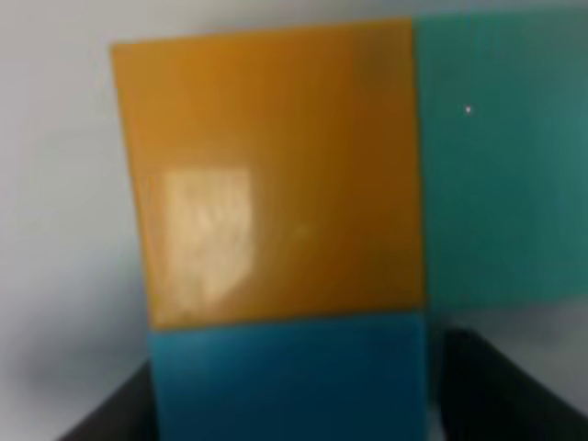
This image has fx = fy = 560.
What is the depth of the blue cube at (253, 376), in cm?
9.4
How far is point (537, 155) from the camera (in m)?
0.091
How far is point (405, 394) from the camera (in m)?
0.094
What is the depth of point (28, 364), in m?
0.127
